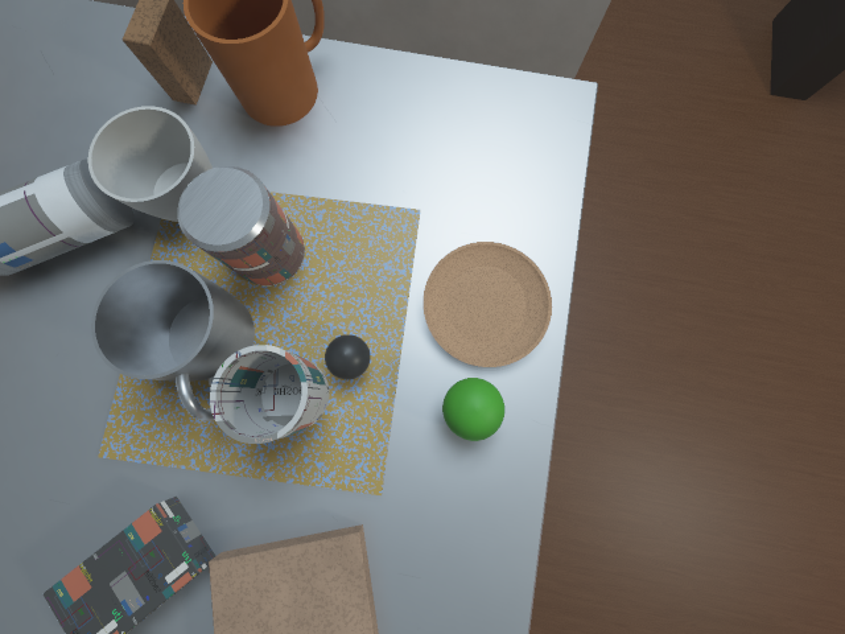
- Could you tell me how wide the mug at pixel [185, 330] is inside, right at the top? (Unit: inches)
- approximately 4 inches
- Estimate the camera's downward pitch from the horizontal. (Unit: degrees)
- approximately 79°
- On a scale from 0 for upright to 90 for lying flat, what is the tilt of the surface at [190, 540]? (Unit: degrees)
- approximately 0°
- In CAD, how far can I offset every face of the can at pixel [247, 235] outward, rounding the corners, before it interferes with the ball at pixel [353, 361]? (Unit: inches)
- approximately 3 inches
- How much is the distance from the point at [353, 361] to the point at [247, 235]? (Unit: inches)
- approximately 5 inches
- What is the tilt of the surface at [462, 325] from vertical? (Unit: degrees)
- approximately 89°
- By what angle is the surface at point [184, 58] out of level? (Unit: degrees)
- approximately 90°
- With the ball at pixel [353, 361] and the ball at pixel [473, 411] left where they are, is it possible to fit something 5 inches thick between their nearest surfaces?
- no
